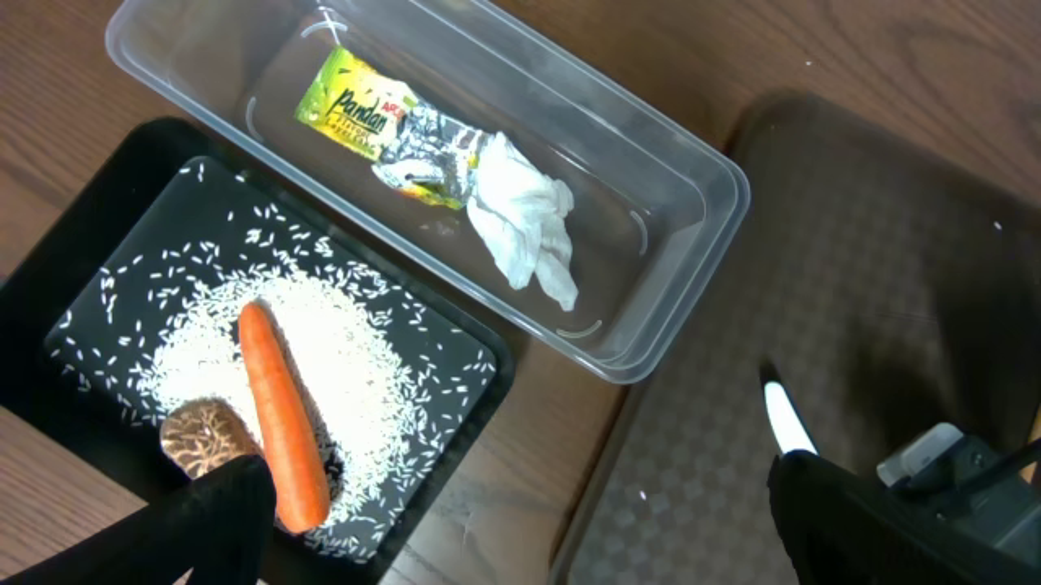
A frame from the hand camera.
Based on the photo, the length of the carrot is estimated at 6 inches.
